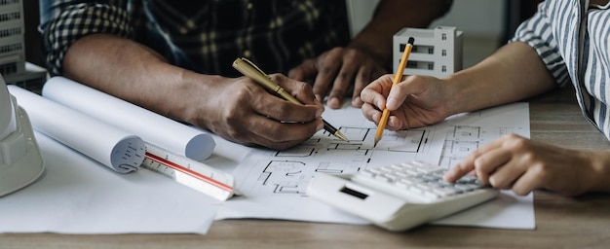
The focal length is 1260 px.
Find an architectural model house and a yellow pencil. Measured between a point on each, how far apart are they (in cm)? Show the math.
Architectural model house: pixel (430, 51), depth ~ 169.6 cm
Yellow pencil: pixel (394, 83), depth ~ 154.1 cm
Difference in the image plane ~ 7.7 cm
Depth difference = 169.6 - 154.1 = 15.5 cm
Straight-line distance = sqrt(difference in the image plane**2 + depth difference**2) = sqrt(7.7**2 + 15.5**2) = 17.3 cm
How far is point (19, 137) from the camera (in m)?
1.384
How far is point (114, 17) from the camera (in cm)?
175.5
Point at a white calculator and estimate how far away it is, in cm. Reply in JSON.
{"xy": [400, 195], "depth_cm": 125.7}
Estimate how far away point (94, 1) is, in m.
1.760
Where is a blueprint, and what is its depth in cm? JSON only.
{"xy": [336, 156], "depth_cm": 144.5}
